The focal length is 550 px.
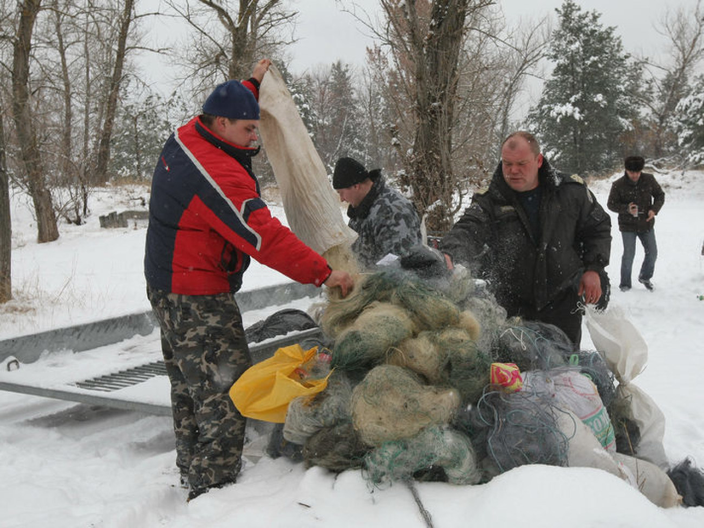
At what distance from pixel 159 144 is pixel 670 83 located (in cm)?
2958

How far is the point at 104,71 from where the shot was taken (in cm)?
1828

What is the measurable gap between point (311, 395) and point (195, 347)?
618 mm

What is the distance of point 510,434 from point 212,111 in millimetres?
1913

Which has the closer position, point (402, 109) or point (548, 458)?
point (548, 458)

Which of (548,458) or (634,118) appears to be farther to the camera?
(634,118)

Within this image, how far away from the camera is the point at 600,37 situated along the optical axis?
30391 millimetres

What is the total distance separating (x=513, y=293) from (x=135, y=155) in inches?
1301

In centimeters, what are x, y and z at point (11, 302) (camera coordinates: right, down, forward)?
(-415, 48, 672)

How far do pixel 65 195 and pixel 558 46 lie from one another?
27193mm

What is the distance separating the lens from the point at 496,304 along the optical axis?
3.05 meters

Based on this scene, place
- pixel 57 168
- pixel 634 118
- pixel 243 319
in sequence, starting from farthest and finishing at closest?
1. pixel 634 118
2. pixel 57 168
3. pixel 243 319

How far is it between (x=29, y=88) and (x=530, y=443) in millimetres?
9645

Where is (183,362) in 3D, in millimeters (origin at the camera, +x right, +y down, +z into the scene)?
(-799, 469, 2619)

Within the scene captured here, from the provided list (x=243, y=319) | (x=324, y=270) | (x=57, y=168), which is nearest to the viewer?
(x=324, y=270)

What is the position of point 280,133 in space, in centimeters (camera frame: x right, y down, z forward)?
(-43, -78, 328)

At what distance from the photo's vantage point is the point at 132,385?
3.57 meters

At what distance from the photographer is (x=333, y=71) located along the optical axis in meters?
46.9

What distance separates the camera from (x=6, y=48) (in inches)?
330

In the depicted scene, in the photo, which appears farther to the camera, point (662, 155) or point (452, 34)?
point (662, 155)

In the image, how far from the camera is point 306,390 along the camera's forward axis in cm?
238

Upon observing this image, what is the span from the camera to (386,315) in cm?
242

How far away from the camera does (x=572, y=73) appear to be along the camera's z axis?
102ft
